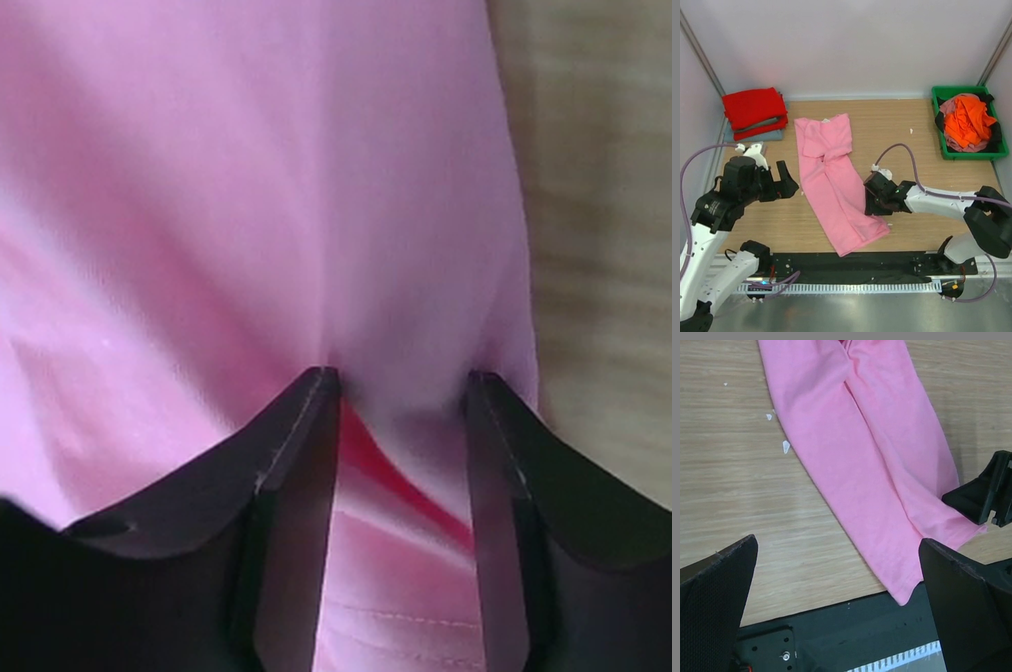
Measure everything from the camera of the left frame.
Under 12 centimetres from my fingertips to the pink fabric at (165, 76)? Yes
